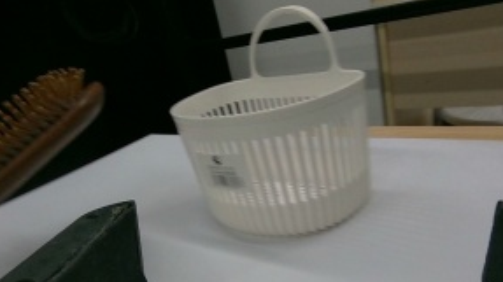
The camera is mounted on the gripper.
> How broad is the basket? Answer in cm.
Somewhere near 13.8 cm.
